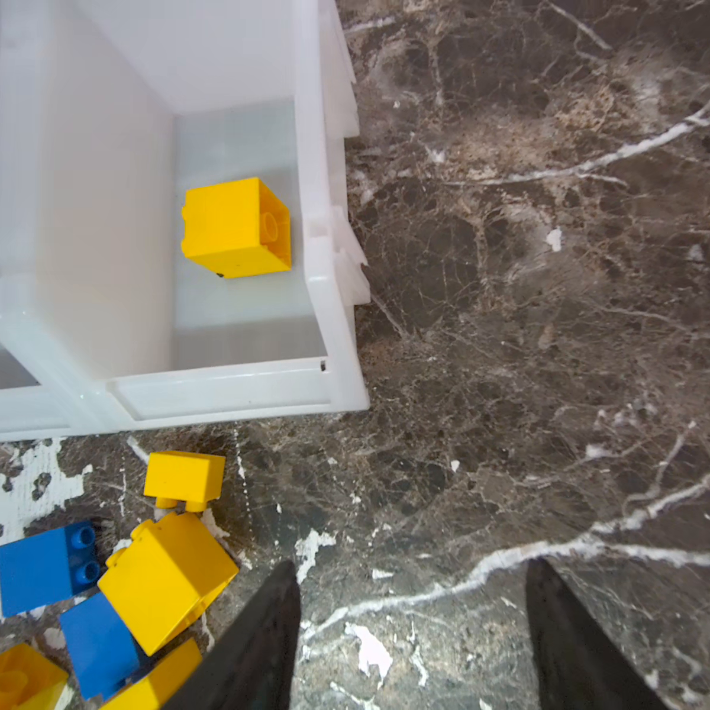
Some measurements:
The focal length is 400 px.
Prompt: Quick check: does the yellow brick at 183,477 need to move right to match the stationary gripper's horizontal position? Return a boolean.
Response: True

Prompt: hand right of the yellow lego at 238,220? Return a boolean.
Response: True

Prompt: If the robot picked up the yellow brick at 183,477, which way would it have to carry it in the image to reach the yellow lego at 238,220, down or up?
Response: Up.

